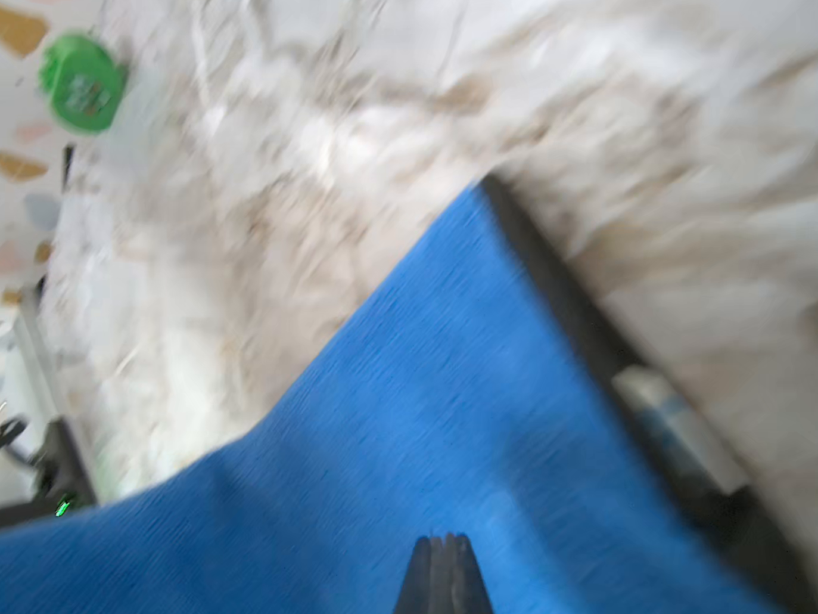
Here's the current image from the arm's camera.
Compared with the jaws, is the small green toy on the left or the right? Pretty sure it's left.
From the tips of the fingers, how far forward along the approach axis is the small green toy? 11.3 inches forward.
